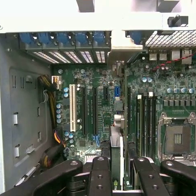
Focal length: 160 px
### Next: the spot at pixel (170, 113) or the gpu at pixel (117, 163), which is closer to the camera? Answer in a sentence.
Looking at the spot at pixel (170, 113) and the gpu at pixel (117, 163), what sits nearer the lens is the gpu at pixel (117, 163).

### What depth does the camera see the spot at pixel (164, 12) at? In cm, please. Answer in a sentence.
From where the picture was taken, the spot at pixel (164, 12) is about 30.4 centimeters away.

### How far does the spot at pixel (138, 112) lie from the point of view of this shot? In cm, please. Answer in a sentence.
The camera is separated from the spot at pixel (138, 112) by 29.2 centimeters.

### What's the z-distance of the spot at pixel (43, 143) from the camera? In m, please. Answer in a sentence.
Measured from the camera, the spot at pixel (43, 143) is 0.270 meters away.

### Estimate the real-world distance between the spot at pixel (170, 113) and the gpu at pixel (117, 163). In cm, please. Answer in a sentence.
Measured point to point, the spot at pixel (170, 113) and the gpu at pixel (117, 163) are 20.6 centimeters apart.

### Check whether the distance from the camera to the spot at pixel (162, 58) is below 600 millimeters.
Yes

